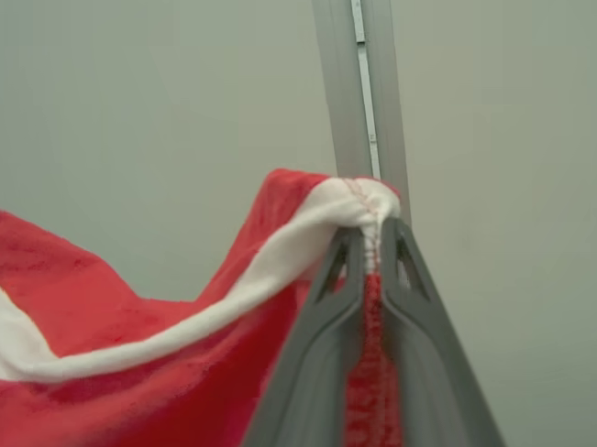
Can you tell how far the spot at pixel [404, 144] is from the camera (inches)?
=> 18.2 in
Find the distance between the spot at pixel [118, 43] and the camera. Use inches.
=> 21.9 in
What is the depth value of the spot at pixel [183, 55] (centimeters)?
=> 52.6 cm
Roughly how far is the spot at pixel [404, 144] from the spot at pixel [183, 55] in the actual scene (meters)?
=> 0.273 m
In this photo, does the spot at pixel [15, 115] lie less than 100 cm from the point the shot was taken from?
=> yep
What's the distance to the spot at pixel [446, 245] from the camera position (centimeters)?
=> 47.8 cm
